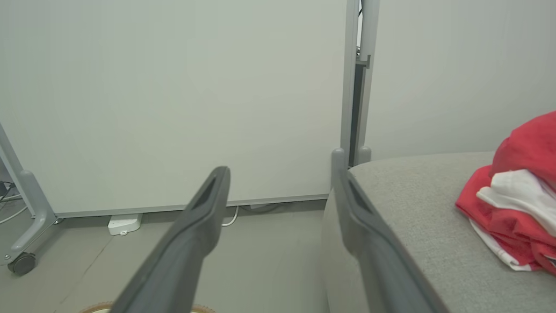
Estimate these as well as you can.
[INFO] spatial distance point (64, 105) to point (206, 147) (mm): 392
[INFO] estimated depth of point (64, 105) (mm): 710
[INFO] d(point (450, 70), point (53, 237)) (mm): 1341
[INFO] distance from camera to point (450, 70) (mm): 698
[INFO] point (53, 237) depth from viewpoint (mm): 873
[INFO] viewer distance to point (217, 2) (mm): 618
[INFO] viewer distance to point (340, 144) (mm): 788
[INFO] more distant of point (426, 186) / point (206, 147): point (206, 147)
